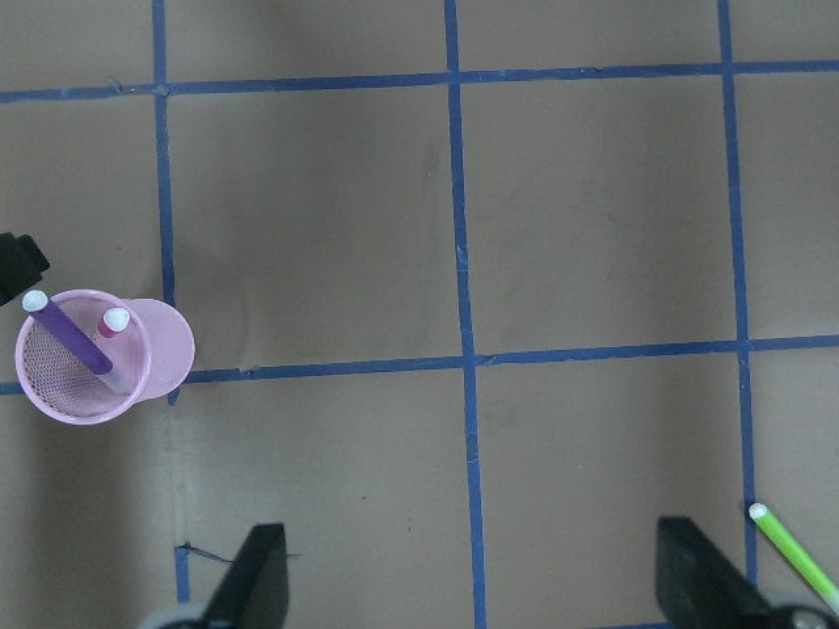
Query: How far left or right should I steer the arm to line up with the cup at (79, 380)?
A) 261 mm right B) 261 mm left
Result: B)
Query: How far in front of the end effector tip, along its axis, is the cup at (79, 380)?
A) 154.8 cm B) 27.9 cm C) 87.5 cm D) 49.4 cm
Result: B)
